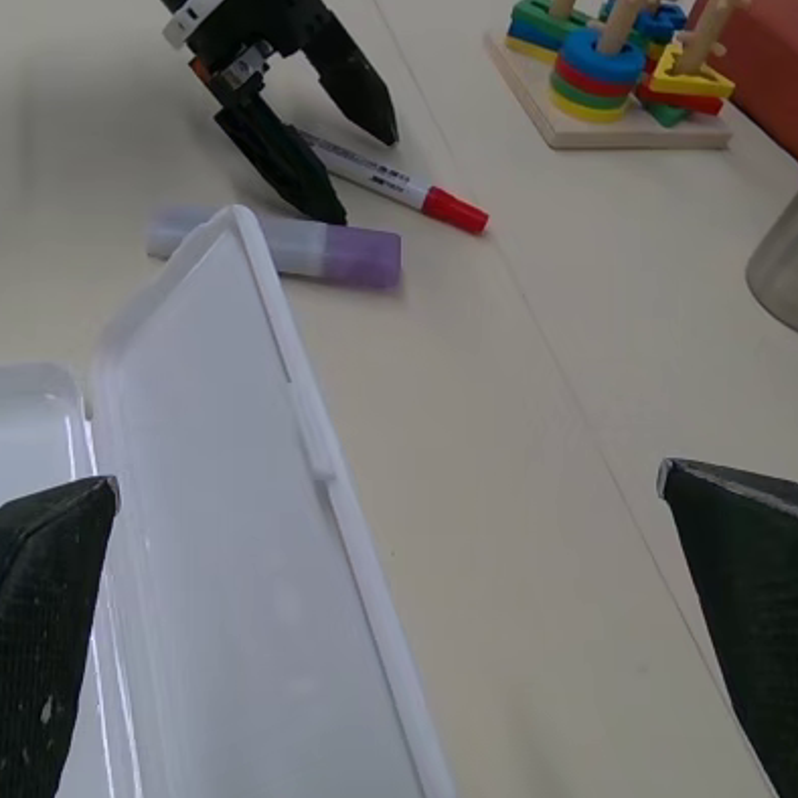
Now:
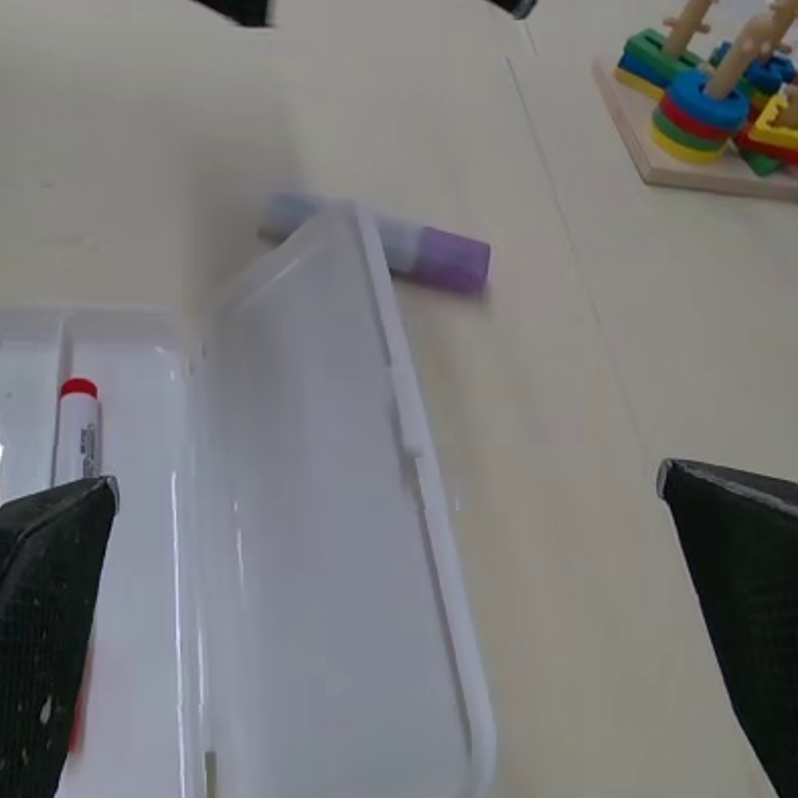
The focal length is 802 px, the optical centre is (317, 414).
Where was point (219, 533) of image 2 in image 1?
[139, 593]
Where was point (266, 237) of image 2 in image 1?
[157, 259]
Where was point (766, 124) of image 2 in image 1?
[665, 73]
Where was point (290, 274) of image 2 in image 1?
[177, 296]
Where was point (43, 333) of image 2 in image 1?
out of view
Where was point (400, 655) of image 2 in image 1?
[340, 714]
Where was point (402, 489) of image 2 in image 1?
[318, 521]
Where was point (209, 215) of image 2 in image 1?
[94, 244]
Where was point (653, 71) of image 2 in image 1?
[543, 35]
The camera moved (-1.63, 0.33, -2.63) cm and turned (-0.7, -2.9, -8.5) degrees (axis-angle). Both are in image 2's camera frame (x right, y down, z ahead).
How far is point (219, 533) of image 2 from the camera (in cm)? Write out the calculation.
Same point in image 1: (139, 593)
Lens distortion: small
With the camera's turn undone = (139, 593) rotated by (0.7, 2.9, 8.5) degrees = (158, 556)
Disparity in x = 158 − 219 = -61 px
Pixels from centre = 158 − 317 = -159 px
Depth = (focal length × move right − pixels from centre × move ahead) ÷ disparity = (802 × (-1.63) − (-159) × (-2.63)) ÷ (-61) = (-1307.26 − 418.17) ÷ (-61) = -1725.43 ÷ (-61) = 28.3 cm
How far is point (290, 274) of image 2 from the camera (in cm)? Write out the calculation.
Same point in image 1: (177, 296)
Lens distortion: small
With the camera's turn undone = (177, 296) rotated by (0.7, 2.9, 8.5) degrees = (238, 271)
Disparity in x = 238 − 290 = -52 px
Pixels from centre = 238 − 317 = -79 px
Depth = (focal length × move right − pixels from centre × move ahead) ÷ disparity = (802 × (-1.63) − (-79) × (-2.63)) ÷ (-52) = (-1307.26 − 207.77) ÷ (-52) = -1515.03 ÷ (-52) = 29.1 cm
